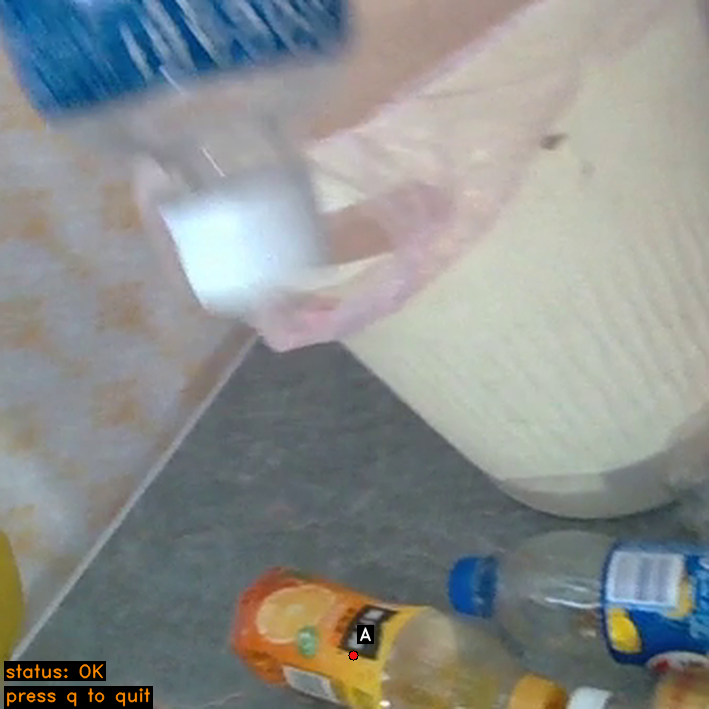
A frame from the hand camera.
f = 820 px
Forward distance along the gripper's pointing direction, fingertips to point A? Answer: 8.7 in.
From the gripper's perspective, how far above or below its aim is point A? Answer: About 11.6 in down.
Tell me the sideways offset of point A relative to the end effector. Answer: Should be 1.5 in left.
